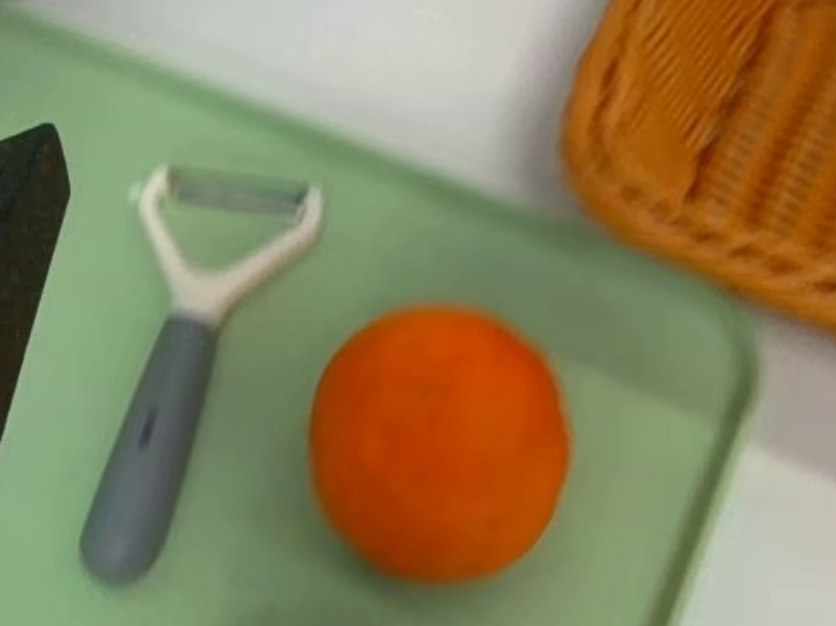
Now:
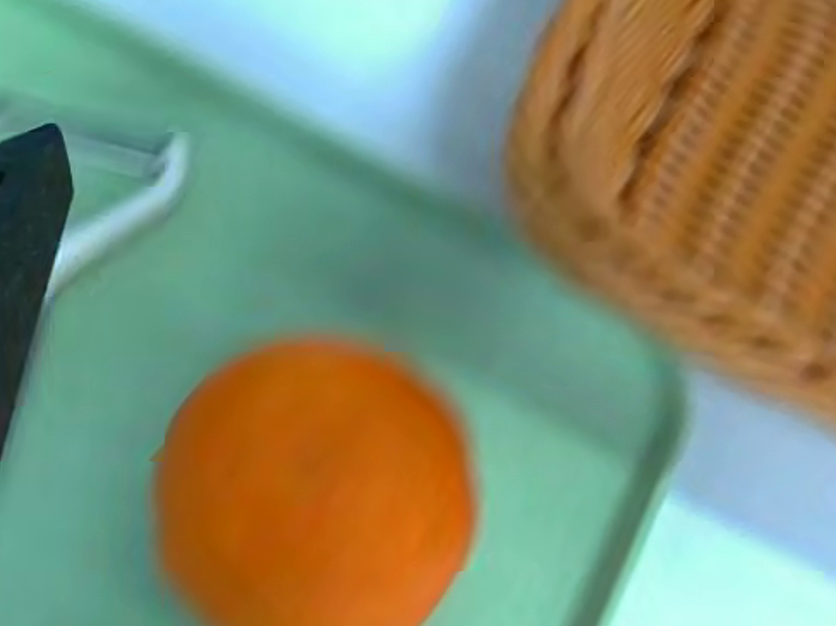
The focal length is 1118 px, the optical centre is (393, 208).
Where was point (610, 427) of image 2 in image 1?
[697, 392]
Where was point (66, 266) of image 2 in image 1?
[224, 297]
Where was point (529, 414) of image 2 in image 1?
[624, 386]
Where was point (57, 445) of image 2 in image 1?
[234, 434]
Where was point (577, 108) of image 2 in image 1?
[614, 106]
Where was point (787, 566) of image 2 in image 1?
out of view
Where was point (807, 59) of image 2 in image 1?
out of view
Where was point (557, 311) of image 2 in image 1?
[641, 300]
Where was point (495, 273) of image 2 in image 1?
[584, 273]
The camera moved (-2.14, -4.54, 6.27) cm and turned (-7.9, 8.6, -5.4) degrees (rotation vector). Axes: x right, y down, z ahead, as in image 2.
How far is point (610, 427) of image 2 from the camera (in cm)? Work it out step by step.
Same point in image 1: (697, 392)
Lens distortion: small
With the camera's turn undone = (697, 392) rotated by (7.9, -8.6, 5.4) degrees = (509, 252)
Shift in y = 252 - 427 = -175 px
Pixels from centre = 252 - 208 = 44 px
Depth = (focal length × move down - pixels from centre × move ahead) / shift = (1118 × (-4.54) - 44 × 6.27) / (-175) = (-5075.72 - 275.88) / (-175) = -5351.6 / (-175) = 30.6 cm
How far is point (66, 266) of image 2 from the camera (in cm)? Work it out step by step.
Same point in image 1: (224, 297)
Lens distortion: small
With the camera's turn undone = (224, 297) rotated by (7.9, -8.6, 5.4) degrees = (47, 118)
Shift in y = 118 - 266 = -148 px
Pixels from centre = 118 - 208 = -90 px
Depth = (focal length × move down - pixels from centre × move ahead) / shift = (1118 × (-4.54) - (-90) × 6.27) / (-148) = (-5075.72 - (-564.3)) / (-148) = -4511.42 / (-148) = 30.5 cm
